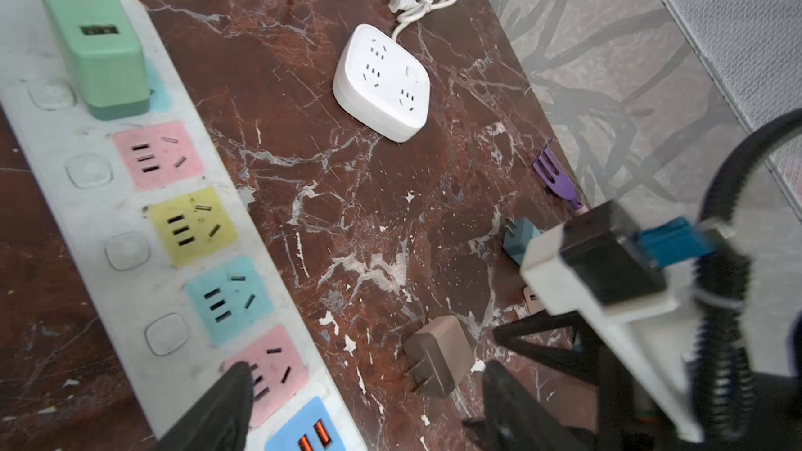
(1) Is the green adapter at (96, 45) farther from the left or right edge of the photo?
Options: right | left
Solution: right
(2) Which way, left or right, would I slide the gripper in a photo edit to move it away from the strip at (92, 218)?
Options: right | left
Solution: right
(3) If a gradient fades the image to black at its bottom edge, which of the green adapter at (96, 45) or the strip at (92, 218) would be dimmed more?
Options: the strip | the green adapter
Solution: the strip
